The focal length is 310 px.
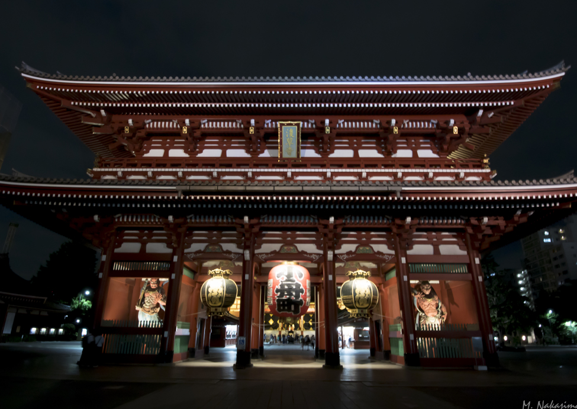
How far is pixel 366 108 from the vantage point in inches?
577

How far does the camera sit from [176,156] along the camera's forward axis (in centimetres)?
1553

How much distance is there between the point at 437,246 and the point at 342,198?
513cm

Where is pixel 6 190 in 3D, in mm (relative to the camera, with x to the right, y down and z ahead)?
(-10680, -529, 11866)

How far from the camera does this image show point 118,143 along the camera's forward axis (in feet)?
49.7

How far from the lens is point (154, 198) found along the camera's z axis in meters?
12.2

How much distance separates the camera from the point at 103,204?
41.2 feet

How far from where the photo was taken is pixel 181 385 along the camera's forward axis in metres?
8.18

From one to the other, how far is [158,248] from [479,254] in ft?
46.0

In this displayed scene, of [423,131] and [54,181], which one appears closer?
[54,181]

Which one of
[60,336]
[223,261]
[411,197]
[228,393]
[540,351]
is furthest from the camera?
[60,336]

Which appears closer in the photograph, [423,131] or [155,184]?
[155,184]

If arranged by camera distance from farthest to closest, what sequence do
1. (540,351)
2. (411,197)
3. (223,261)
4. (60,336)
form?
(60,336)
(540,351)
(223,261)
(411,197)

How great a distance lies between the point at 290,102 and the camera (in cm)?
1452

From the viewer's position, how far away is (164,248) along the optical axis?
44.5ft

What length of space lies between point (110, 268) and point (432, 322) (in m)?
13.9

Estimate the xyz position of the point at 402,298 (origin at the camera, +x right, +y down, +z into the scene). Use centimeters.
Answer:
(462, 379, 1241)

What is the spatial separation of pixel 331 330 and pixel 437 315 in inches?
195

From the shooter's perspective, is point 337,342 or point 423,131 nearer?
point 337,342

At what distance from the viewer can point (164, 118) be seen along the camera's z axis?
15.2 metres

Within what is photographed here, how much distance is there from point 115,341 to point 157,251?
12.3 feet

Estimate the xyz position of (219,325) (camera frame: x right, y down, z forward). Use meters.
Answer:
(-5.48, 9.64, 24.84)

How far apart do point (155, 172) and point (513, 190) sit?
1520 centimetres
